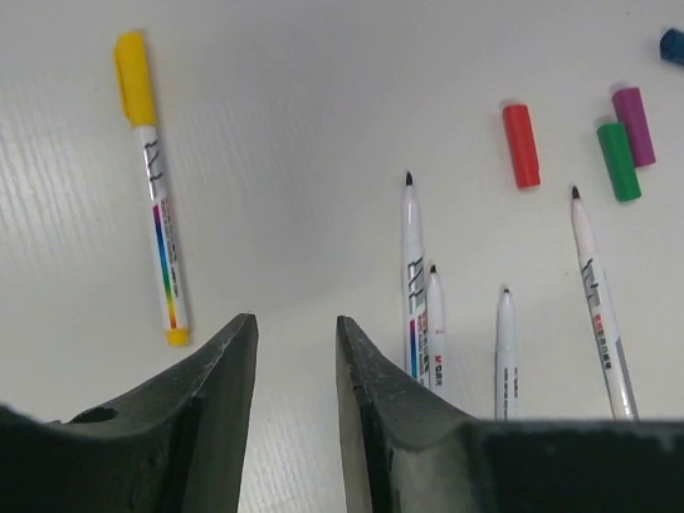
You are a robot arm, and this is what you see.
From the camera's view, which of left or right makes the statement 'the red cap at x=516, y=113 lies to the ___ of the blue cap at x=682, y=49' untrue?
Right.
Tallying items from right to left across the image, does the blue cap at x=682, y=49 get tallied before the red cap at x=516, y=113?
Yes.
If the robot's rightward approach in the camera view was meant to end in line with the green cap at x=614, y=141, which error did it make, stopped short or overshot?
Stopped short.
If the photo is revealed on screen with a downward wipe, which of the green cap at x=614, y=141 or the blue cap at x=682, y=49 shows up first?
The blue cap.
